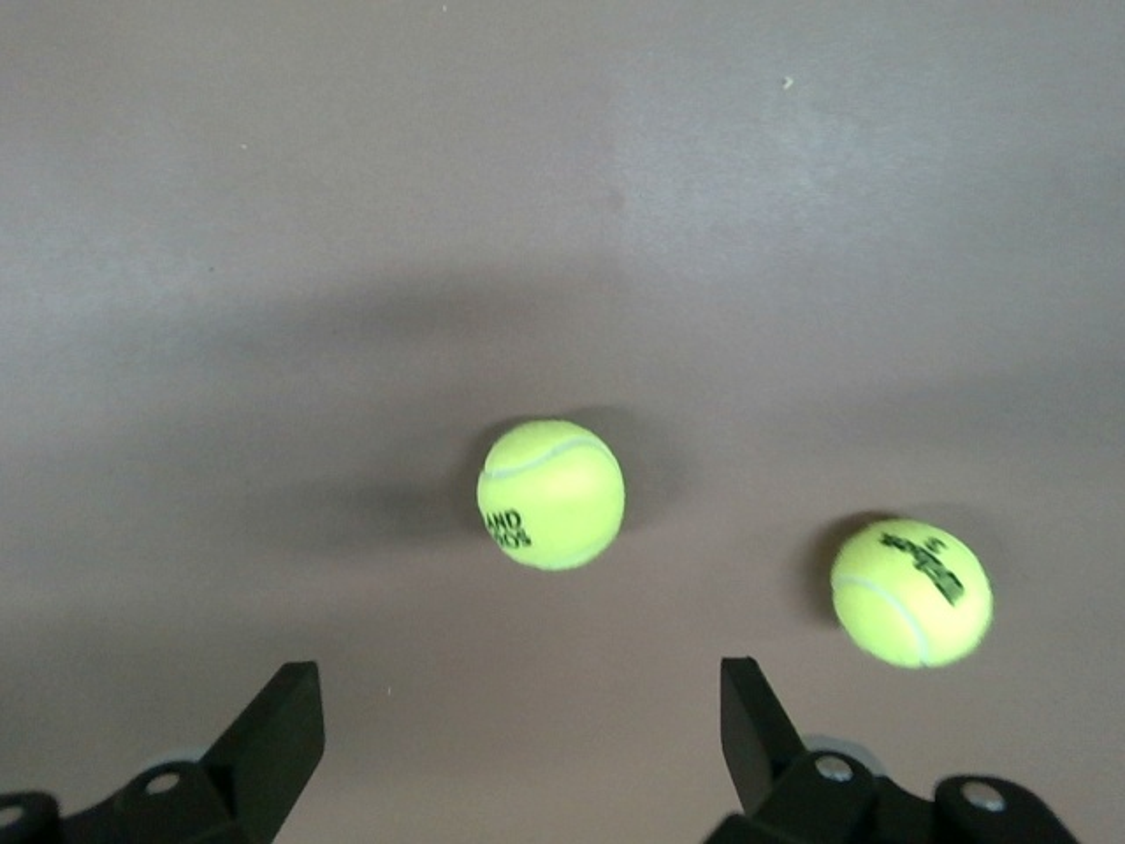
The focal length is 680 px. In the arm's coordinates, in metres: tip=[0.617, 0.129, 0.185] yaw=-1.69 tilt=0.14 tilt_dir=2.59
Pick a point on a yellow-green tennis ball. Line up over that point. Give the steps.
Yellow-green tennis ball: at (911, 593)
Where the gripper would land: (555, 492)
Offset right in the picture ≈ 0.156 m
Offset up in the picture ≈ -0.051 m
Picture right, in the arm's axes = (cos(yaw), sin(yaw)) = (cos(-1.69), sin(-1.69)) = (-0.119, -0.993)
Picture up, in the arm's axes = (-sin(yaw), cos(yaw)) = (0.993, -0.119)
Move = offset right × picture right + offset up × picture up = 0.156 × (-0.119, -0.993) + (-0.051) × (0.993, -0.119) = (-0.069, -0.149) m
New position = tip + move = (0.617, 0.129) + (-0.069, -0.149) = (0.548, -0.020) m
Distance to move = √((-0.069)² + (-0.149)²) = 0.164 m
Lined up to begin with (within 0.02 m)? 0.164 ≥ 0.02, so no
